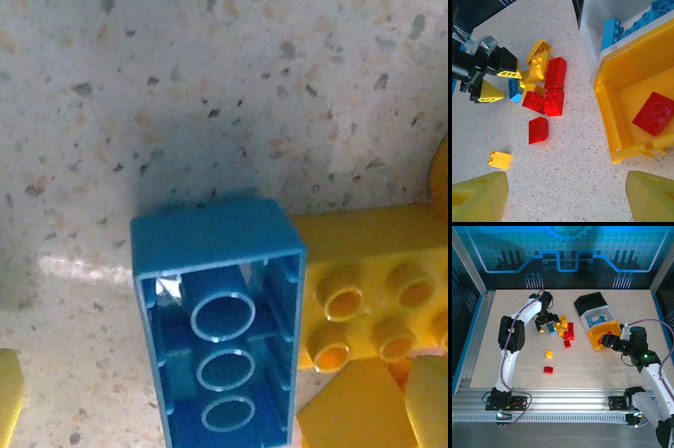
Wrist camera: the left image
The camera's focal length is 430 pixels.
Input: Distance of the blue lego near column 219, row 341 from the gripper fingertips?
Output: 0.8 cm.
